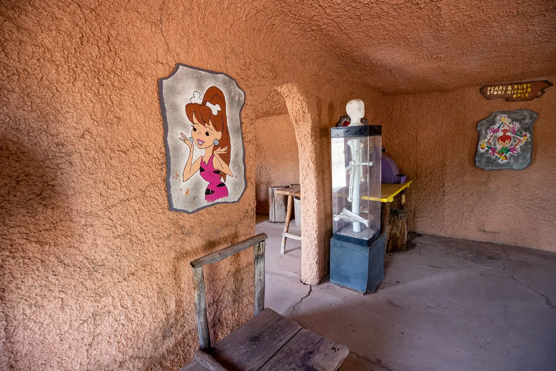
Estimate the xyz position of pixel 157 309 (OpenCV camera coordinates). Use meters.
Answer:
(-0.61, 0.63, 1.25)

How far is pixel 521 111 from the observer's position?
11.0 ft

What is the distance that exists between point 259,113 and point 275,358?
182 inches

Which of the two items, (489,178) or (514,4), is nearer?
(514,4)

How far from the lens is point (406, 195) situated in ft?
14.1

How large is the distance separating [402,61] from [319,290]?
2.58 metres

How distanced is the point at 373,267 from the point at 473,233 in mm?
2457

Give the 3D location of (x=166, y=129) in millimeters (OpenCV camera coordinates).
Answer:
(-557, -279, 1234)

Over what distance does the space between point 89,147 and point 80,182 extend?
0.14 meters

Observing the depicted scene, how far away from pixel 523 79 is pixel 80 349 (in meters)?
5.15

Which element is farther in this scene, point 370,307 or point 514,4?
point 370,307

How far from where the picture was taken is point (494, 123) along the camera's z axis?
3.53 m

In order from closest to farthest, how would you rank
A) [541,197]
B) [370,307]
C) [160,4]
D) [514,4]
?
[160,4] < [514,4] < [370,307] < [541,197]

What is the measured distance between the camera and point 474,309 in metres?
2.26

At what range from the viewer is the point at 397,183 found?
3461mm

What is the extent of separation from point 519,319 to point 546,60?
2.70 meters

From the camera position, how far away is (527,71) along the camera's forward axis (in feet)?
9.87

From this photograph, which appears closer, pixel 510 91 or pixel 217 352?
pixel 217 352

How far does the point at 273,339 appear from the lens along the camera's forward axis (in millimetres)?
1317

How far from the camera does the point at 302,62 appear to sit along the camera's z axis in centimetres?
223

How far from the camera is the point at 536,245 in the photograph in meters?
3.48

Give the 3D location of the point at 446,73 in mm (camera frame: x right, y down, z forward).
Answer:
(2054, -1368, 3006)

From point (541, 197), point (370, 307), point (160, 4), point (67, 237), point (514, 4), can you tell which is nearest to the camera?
point (67, 237)
